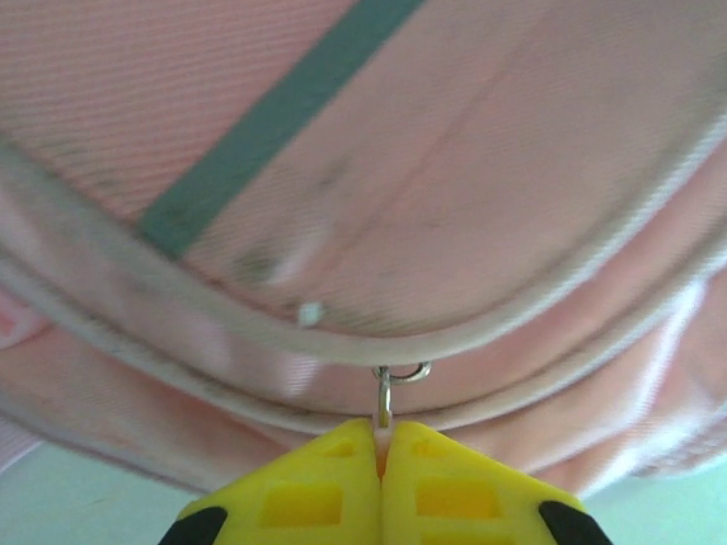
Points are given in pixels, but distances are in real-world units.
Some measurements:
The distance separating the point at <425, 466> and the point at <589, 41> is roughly 89 mm.
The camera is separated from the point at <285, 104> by 90 mm.
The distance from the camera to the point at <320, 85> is 92 mm.
